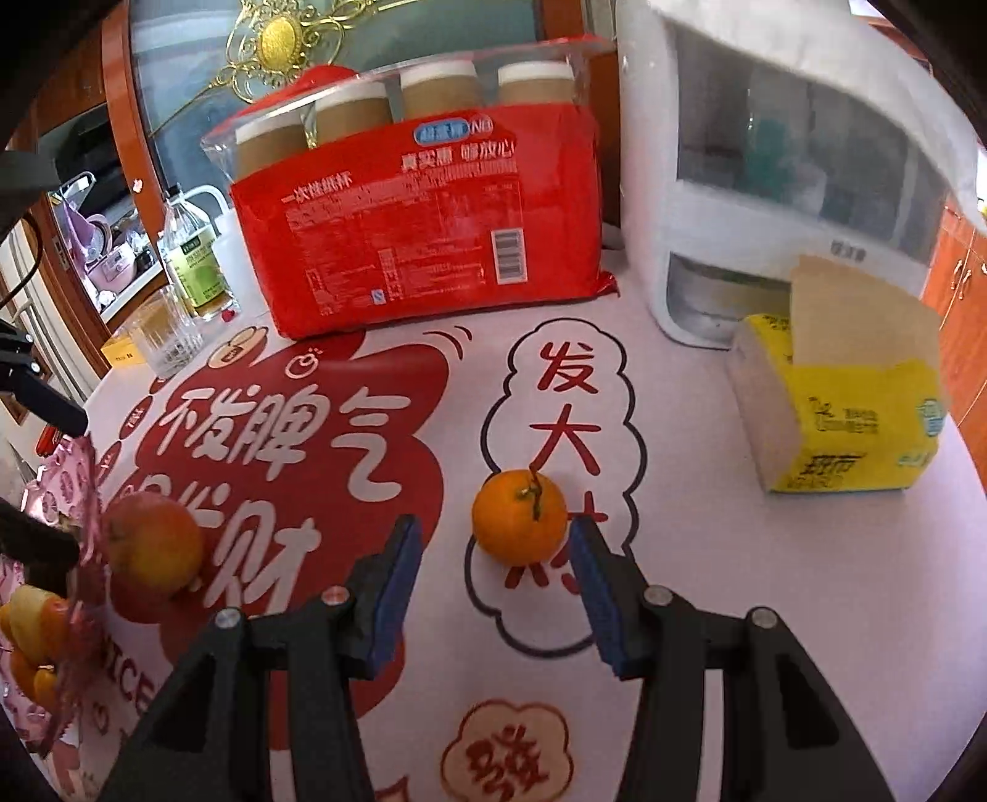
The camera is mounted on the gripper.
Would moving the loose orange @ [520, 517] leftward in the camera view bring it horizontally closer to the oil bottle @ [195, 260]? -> yes
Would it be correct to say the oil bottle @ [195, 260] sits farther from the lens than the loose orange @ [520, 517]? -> yes
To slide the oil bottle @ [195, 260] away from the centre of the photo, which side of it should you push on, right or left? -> right
